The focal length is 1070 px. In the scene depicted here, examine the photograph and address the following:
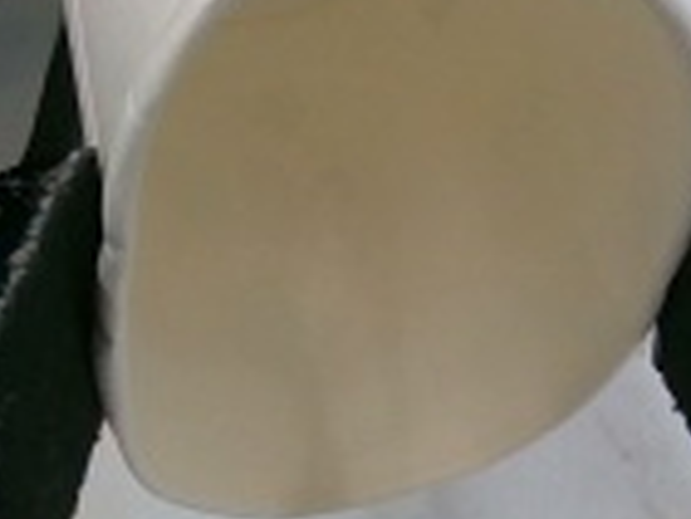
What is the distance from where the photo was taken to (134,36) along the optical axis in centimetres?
8.4

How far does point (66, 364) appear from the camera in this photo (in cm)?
8.8

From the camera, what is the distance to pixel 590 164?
9.5cm

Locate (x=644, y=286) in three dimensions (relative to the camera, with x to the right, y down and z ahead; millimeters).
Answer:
(29, 3, 104)

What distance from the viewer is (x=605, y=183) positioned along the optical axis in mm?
97

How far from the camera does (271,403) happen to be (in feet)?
0.329

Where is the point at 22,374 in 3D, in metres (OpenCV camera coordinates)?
(-0.024, 0.009, 0.078)

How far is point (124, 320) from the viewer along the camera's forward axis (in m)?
0.093

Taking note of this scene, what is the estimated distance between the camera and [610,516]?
0.246 metres

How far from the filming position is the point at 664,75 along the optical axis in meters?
0.089

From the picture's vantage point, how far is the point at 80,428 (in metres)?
0.092

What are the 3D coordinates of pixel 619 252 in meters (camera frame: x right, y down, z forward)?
(0.026, -0.001, 0.101)
